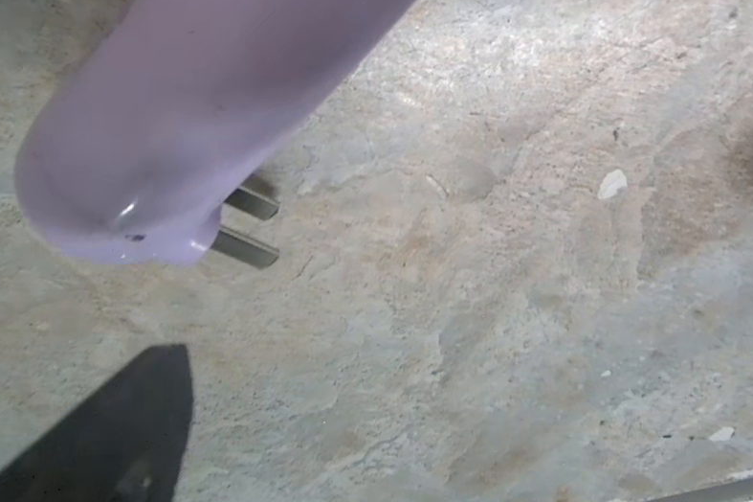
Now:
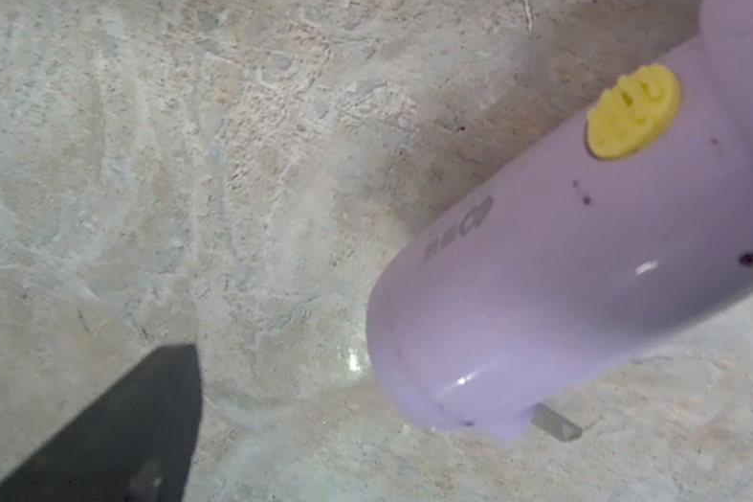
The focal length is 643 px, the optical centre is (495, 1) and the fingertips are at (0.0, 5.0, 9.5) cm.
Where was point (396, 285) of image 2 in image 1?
[43, 114]
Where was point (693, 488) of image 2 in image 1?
[404, 304]
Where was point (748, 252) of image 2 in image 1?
out of view
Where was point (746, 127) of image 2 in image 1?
out of view
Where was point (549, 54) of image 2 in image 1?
out of view
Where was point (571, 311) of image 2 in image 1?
[220, 78]
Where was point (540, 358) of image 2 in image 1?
[190, 128]
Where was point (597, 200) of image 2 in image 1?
out of view
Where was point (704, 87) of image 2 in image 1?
out of view
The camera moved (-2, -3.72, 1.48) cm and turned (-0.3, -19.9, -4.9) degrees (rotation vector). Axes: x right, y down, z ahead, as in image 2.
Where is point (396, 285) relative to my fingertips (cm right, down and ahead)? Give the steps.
Same point in image 1: (43, 114)
Lens distortion: small
Without the rotation = (43, 114) rotated by (0.3, 19.9, 4.9) degrees = (314, 69)
Shift in y = 69 - 285 = -216 px
Pixels from centre = 69 - 1 = 68 px
Depth = (focal length * move down - pixels from centre * move ahead) / shift = (643 * (-3.72) - 68 * 1.48) / (-216) = (-2391.96 - 100.64) / (-216) = -2492.6 / (-216) = 11.5 cm
Right of the camera: about -1.8 cm
Down from the camera: about 4.7 cm
From the fingertips = (right, down, depth) - fingertips = (-1.8, 4.7, 11.5) - (0.0, 5.0, 9.5) = (-1.8, -0.3, 2.0) cm
Between the fingers? no
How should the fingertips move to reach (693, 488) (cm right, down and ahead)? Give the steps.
Same point in image 1: (404, 304)
Lens distortion: small
Without the rotation = (404, 304) rotated by (0.3, 19.9, 4.9) degrees = (604, 302)
Shift in y = 302 - 488 = -186 px
Pixels from centre = 302 - 1 = 301 px
Depth = (focal length * move down - pixels from centre * move ahead) / shift = (643 * (-3.72) - 301 * 1.48) / (-186) = (-2391.96 - 445.48) / (-186) = -2837.44 / (-186) = 15.3 cm
Right of the camera: about 4.7 cm
Down from the camera: about 10.8 cm
From the fingertips = (right, down, depth) - fingertips = (4.7, 10.8, 15.3) - (0.0, 5.0, 9.5) = (4.7, 5.8, 5.8) cm
Between the fingers? no
